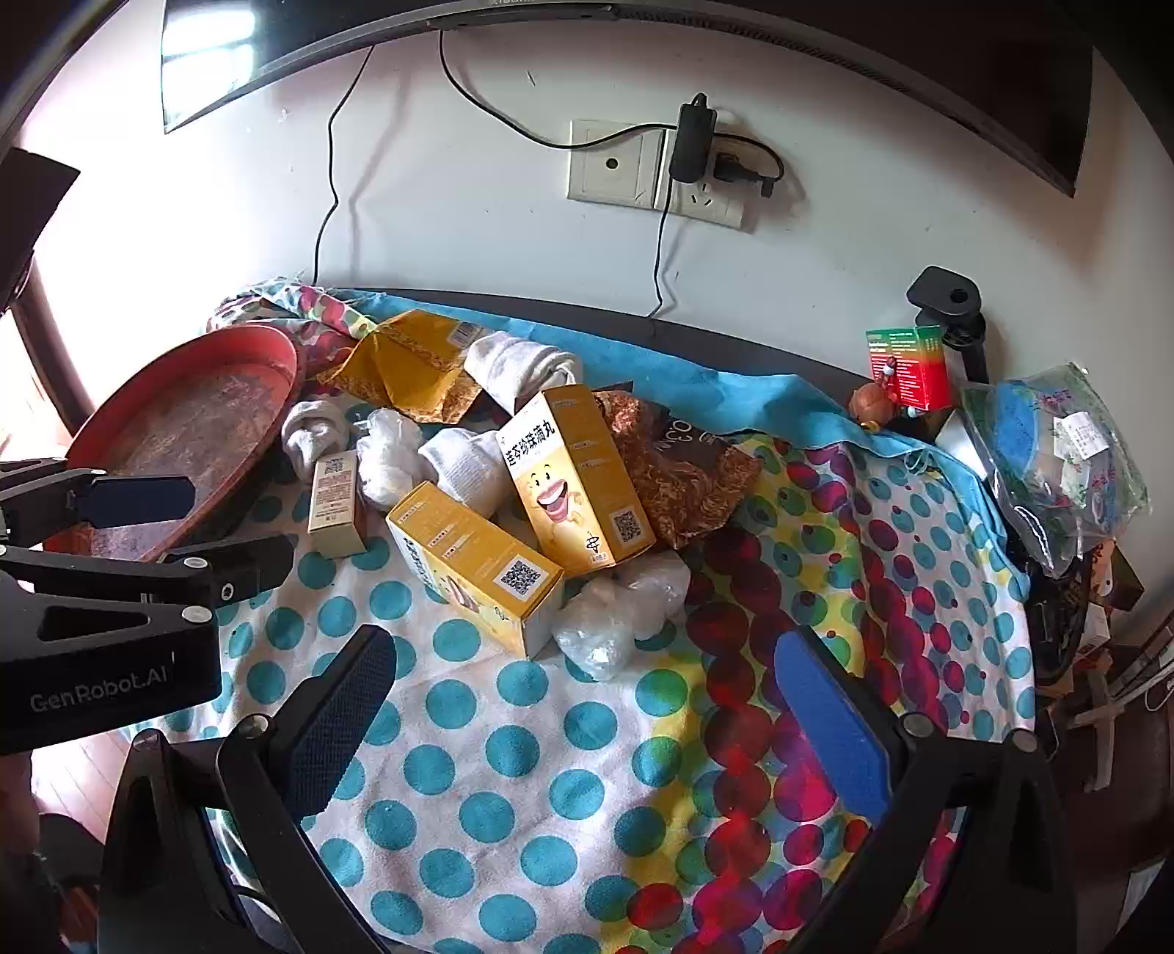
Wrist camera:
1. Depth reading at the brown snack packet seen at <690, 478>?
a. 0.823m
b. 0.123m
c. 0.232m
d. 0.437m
c
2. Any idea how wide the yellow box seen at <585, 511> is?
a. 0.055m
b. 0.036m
a
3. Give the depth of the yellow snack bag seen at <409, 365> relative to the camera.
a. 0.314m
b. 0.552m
a
